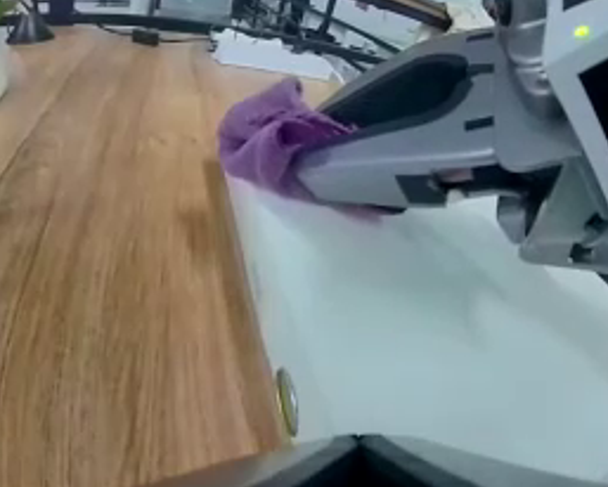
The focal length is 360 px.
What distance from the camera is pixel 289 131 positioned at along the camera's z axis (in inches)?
6.58

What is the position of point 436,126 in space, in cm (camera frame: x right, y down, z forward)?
(5.2, -4.7, 13.2)

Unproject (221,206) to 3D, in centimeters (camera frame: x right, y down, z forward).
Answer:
(-6.8, -3.0, 29.3)

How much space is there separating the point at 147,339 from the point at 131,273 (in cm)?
5.3

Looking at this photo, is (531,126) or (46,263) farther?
(46,263)

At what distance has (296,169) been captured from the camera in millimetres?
176

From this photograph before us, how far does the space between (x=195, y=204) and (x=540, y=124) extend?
25.0cm

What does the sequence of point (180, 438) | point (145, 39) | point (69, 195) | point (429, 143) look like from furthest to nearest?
point (145, 39) > point (69, 195) > point (180, 438) > point (429, 143)

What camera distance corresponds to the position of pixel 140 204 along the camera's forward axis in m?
0.272

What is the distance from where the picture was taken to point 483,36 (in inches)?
5.94

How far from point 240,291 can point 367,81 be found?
0.480 ft

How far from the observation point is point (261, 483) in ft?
0.240

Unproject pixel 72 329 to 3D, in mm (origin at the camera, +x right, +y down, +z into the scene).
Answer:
(-127, 45, 179)

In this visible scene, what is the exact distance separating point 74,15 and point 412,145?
3.450 ft

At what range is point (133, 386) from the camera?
0.164m

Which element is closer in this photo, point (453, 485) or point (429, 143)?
point (453, 485)

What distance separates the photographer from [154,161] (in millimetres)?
323

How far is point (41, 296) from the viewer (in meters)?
0.189

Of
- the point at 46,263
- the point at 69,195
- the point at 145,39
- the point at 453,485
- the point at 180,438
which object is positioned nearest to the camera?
the point at 453,485

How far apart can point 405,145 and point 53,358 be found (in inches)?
7.80

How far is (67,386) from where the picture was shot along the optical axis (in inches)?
6.10

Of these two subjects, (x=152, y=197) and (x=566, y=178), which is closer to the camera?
(x=566, y=178)

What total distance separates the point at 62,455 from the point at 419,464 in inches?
5.90
